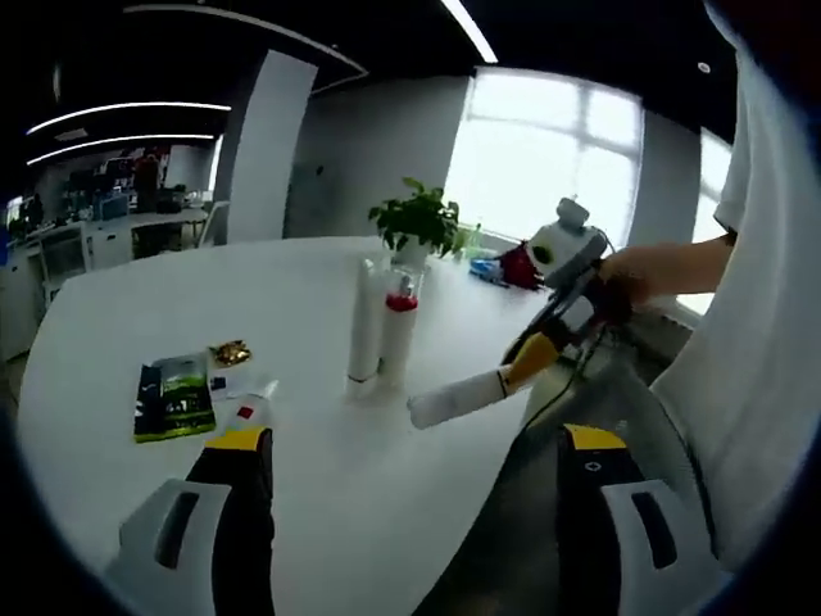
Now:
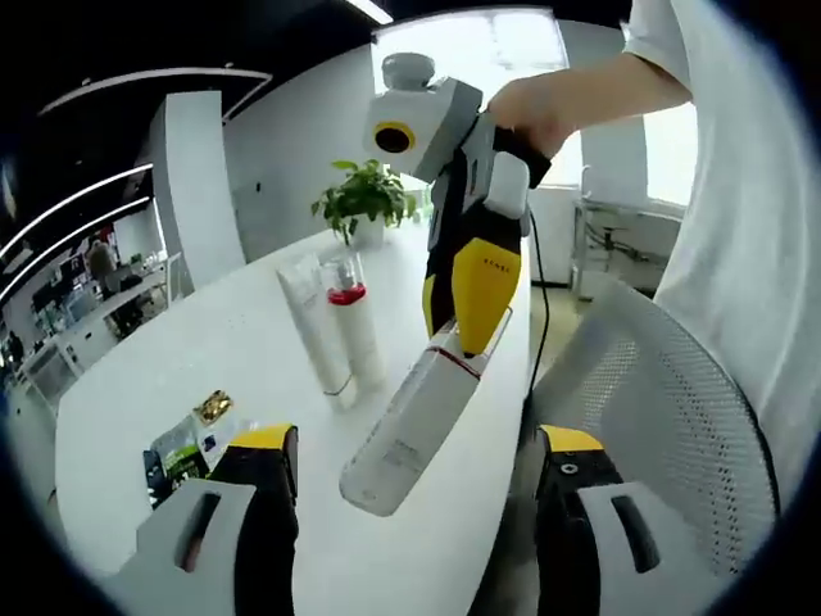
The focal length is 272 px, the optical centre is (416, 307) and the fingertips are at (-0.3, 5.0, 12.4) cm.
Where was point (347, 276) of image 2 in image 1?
[407, 286]
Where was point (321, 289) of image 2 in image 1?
[384, 289]
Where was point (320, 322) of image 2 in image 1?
[372, 318]
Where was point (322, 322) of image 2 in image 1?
[373, 318]
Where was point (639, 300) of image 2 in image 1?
[638, 385]
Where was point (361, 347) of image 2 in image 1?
[395, 351]
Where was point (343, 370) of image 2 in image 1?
[373, 364]
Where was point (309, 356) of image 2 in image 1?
[352, 342]
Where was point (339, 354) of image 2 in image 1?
[375, 350]
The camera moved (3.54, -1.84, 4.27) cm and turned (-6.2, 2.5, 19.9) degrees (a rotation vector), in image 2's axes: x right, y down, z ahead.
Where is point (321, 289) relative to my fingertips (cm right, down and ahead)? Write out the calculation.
In image 1: (384, 289)
Lens distortion: too large to triangulate
Estimated depth ≈ 25.9 cm
Right of the camera ≈ -9.5 cm
Down from the camera ≈ -1.8 cm
From the fingertips = (right, down, depth) − fingertips = (-9.5, -1.8, 25.9) − (-0.3, 5.0, 12.4) = (-9.2, -6.8, 13.5) cm
Between the fingers? no
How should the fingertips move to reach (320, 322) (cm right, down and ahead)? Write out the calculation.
In image 1: (372, 318)
Lens distortion: too large to triangulate
Estimated depth ≈ 25.0 cm
Right of the camera ≈ -9.3 cm
Down from the camera ≈ 1.5 cm
From the fingertips = (right, down, depth) − fingertips = (-9.3, 1.5, 25.0) − (-0.3, 5.0, 12.4) = (-9.0, -3.5, 12.6) cm
Between the fingers? no
